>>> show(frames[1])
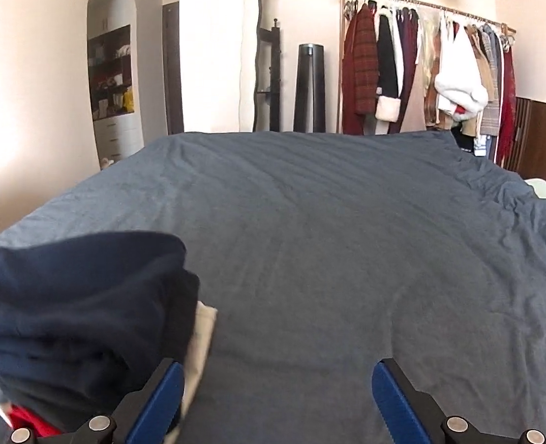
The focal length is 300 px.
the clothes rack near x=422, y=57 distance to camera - 118 centimetres
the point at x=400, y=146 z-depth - 121 centimetres
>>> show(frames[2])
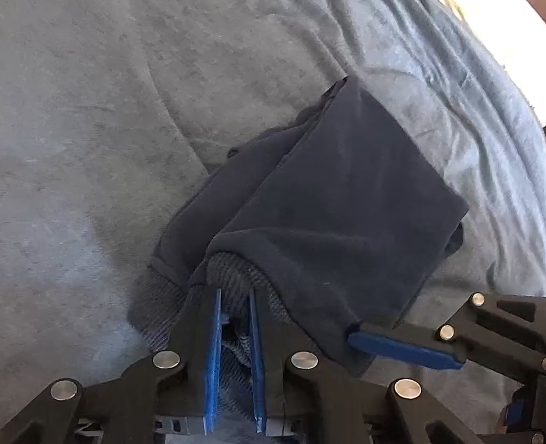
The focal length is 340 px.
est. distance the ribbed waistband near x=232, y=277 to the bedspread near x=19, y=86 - 18 centimetres
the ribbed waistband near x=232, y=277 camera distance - 14 centimetres
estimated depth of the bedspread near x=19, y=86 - 16 centimetres
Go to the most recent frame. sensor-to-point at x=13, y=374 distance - 12 centimetres
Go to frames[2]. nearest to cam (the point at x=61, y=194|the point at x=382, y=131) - The point at x=61, y=194
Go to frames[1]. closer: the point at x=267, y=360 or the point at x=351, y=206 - The point at x=267, y=360
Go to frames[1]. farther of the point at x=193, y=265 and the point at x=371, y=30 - The point at x=371, y=30
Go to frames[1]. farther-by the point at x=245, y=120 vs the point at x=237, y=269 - 143 centimetres
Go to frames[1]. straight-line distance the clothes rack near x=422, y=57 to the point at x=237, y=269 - 139 centimetres
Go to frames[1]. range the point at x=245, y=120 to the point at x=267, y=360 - 176 centimetres
